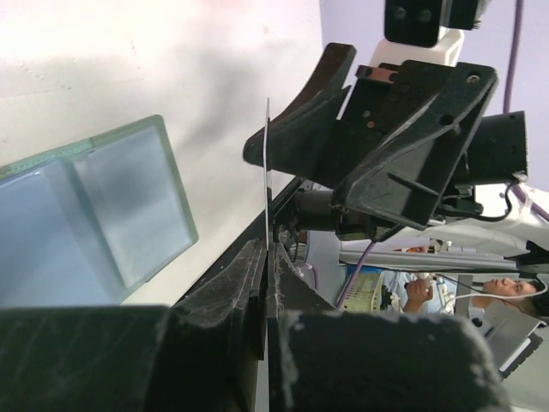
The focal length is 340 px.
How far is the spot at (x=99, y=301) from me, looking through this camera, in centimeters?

~19.7 centimeters

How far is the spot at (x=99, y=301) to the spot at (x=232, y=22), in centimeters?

~28.8 centimeters

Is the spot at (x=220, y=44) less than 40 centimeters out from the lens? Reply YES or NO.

YES

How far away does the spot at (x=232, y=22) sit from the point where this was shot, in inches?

~13.3 inches

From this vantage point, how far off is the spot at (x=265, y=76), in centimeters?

~41.5 centimeters

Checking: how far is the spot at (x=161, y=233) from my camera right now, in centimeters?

~24.6 centimeters

